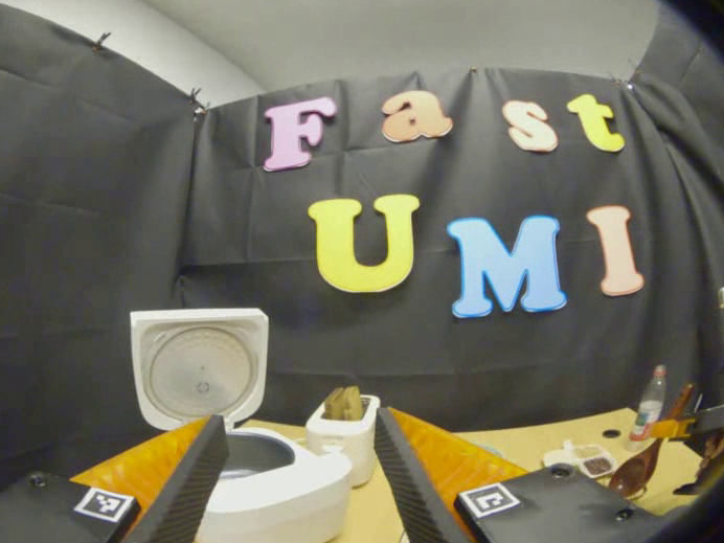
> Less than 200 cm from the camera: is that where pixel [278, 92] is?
Yes.
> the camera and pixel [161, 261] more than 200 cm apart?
No.
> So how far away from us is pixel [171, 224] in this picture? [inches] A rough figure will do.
Around 45 in.
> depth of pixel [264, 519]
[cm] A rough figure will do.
Around 27 cm.
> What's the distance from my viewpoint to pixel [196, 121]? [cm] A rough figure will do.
Around 133 cm.
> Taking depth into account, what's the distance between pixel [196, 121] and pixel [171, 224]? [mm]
Around 659 mm.
